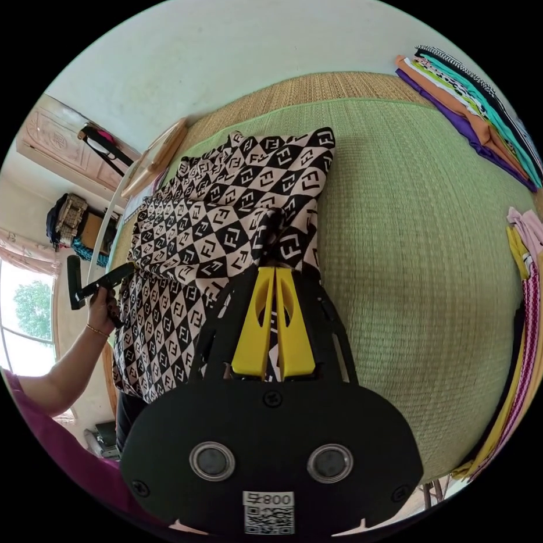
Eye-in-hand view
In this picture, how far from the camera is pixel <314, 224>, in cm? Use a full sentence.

Pixel <314, 224> appears at a camera distance of 17.7 cm.

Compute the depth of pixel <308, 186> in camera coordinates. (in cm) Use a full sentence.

The estimated depth of pixel <308, 186> from the camera is 17.3 cm.

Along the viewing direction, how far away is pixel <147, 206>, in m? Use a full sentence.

Pixel <147, 206> appears at a camera distance of 0.393 m.

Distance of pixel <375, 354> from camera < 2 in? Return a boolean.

false

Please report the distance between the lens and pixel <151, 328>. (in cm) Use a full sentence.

Pixel <151, 328> appears at a camera distance of 28.1 cm.

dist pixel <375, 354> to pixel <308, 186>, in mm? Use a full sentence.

distance from pixel <375, 354> to pixel <308, 186> is roughly 196 mm

